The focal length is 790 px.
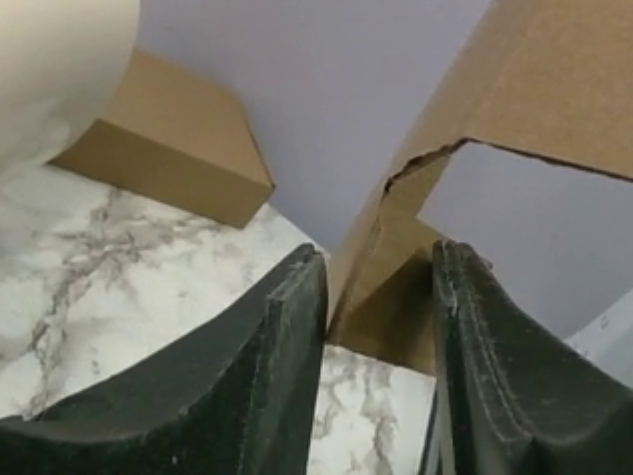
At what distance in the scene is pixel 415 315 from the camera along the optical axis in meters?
0.151

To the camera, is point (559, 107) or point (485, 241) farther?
point (485, 241)

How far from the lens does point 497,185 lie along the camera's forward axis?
899 mm

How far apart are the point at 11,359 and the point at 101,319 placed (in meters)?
0.087

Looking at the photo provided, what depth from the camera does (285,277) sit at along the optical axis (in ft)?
0.406

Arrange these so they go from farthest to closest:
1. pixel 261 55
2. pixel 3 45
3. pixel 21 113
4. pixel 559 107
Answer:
pixel 261 55 → pixel 21 113 → pixel 3 45 → pixel 559 107

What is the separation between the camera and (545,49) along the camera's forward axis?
12.0cm

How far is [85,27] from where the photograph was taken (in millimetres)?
455

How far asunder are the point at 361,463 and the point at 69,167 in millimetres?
360

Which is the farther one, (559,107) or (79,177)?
(79,177)

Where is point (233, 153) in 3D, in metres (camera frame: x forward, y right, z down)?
(0.807, -0.083, -0.086)

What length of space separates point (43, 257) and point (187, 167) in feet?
0.590

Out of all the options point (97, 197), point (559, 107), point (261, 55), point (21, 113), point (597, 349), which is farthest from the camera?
point (261, 55)

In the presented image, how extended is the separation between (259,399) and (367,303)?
61 millimetres

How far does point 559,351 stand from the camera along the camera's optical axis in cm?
9.0

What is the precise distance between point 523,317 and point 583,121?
0.033 m

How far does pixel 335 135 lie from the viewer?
0.925 meters

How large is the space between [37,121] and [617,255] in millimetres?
679

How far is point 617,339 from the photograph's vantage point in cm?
59.3

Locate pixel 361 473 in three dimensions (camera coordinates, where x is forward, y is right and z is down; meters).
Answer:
(0.658, 0.038, 0.191)

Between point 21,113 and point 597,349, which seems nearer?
point 21,113

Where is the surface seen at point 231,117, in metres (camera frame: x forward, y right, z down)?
(0.872, -0.092, -0.133)

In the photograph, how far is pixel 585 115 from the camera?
114 millimetres
